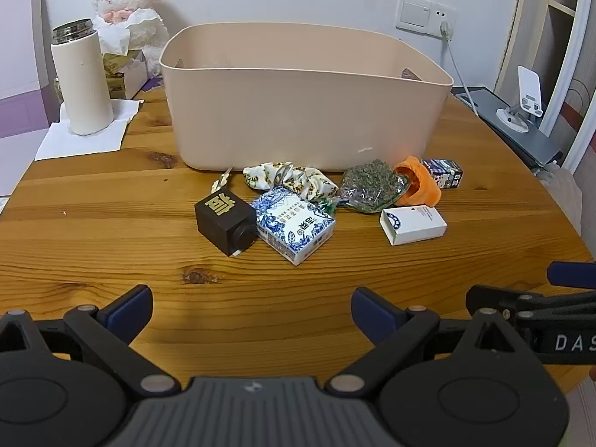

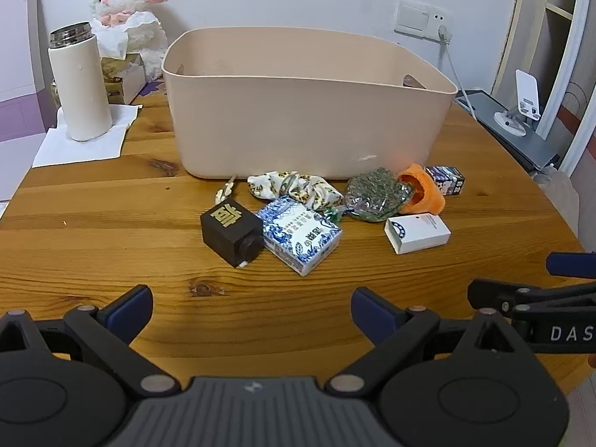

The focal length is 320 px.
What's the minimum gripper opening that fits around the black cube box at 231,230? about 53 millimeters
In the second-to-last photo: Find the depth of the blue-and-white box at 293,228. about 249 millimeters
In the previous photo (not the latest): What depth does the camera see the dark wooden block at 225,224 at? about 238 millimeters
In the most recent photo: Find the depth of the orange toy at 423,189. about 272 millimeters
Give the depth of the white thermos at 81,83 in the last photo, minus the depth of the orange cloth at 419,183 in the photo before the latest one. 50 millimeters
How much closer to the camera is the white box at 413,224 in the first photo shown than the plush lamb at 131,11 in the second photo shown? 192 millimeters
